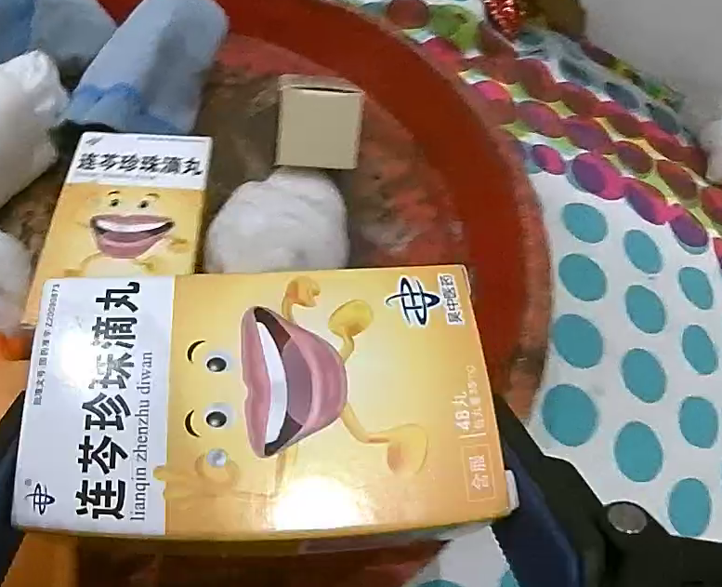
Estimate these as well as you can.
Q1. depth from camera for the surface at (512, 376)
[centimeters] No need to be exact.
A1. Around 16 cm.

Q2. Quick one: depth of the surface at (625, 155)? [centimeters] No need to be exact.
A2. Maybe 29 cm.

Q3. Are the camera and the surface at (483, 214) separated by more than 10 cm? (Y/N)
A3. Y

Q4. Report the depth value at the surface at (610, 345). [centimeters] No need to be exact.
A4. The surface at (610, 345) sits about 22 cm away.

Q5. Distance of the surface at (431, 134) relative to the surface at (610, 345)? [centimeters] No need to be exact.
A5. About 12 cm.

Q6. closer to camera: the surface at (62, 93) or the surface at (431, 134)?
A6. The nearer one is the surface at (62, 93).

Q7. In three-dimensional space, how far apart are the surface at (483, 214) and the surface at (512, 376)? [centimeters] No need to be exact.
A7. Looks like 8 cm.

